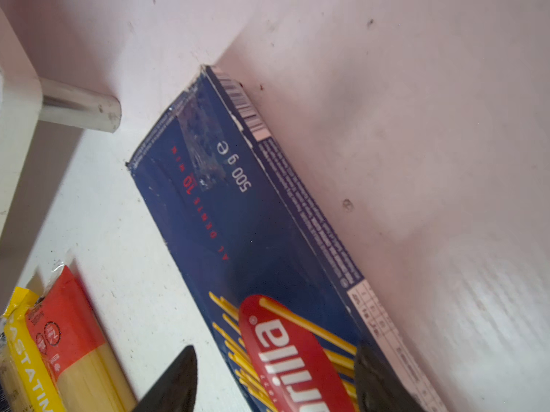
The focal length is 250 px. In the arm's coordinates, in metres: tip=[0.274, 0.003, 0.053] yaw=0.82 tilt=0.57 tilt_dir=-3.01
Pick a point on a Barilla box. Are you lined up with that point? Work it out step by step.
Barilla box: pixel (239, 213)
Spot straight below the gripper: (283, 349)
Error right in the picture ~ -0.023 m
Error up in the picture ~ 0.051 m
Picture right, in the arm's axes = (cos(yaw), sin(yaw)) = (cos(0.82), sin(0.82)) = (0.682, 0.731)
Picture up, in the arm's axes = (-sin(yaw), cos(yaw)) = (-0.731, 0.682)
Move = error right * picture right + error up * picture up = -0.023 * (0.682, 0.731) + 0.051 * (-0.731, 0.682) = (-0.053, 0.018) m
Goal = tip + move = (0.274, 0.003) + (-0.053, 0.018) = (0.221, 0.021) m
Distance to move = sqrt((-0.053)**2 + 0.018**2) = 0.056 m
Lined up (within 0.02 m)? 0.056 >= 0.02, so no
